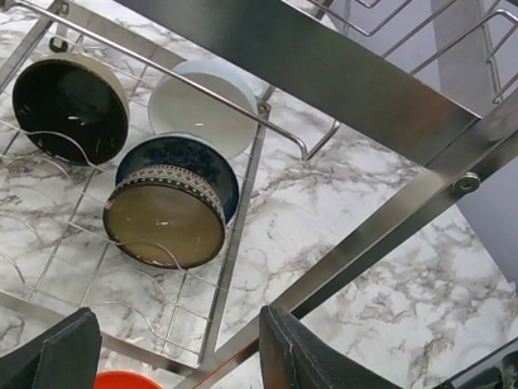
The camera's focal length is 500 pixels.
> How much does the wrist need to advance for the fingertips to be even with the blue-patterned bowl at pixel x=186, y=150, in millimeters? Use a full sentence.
Only counting the approach direction, the blue-patterned bowl at pixel x=186, y=150 is forward of the fingertip plane by 275 mm.
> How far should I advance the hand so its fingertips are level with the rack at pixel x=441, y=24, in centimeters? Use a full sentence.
Depth-wise, along the approach, the rack at pixel x=441, y=24 lies in front of the fingers by 17.5 cm.
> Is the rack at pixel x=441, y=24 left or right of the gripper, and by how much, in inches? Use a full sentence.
Measured sideways from the fingers, the position of the rack at pixel x=441, y=24 is 5.3 in right.
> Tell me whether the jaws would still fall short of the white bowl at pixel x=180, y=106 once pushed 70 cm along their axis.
no
